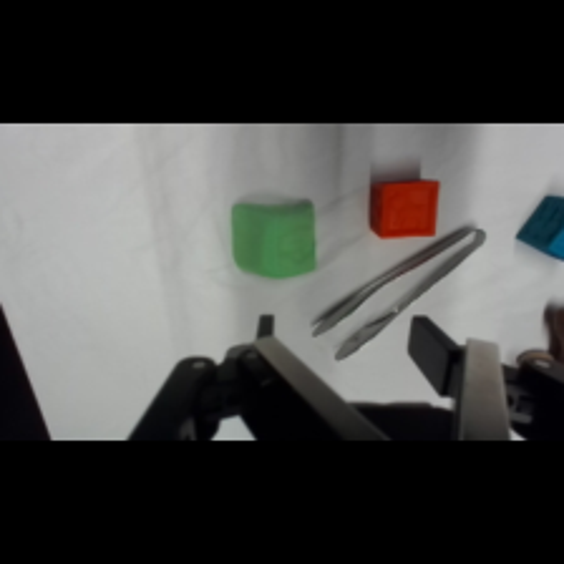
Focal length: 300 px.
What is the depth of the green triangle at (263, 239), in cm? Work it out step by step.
Real size ≈ 9.4 cm
Endpoints: (232, 239), (313, 239)
Apparent size = 313 - 232 = 81 px
Distance from the camera = focal length × real size / apparent size = 300 × 9.4 / 81 = 34.8 cm
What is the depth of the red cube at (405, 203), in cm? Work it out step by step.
Real size ≈ 5.5 cm
Endpoints: (405, 182), (405, 237)
Apparent size = 237 - 182 = 55 px
Distance from the camera = focal length × real size / apparent size = 300 × 5.5 / 55 = 30.0 cm
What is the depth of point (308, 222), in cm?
35.1
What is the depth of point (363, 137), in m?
0.334
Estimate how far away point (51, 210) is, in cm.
37.4
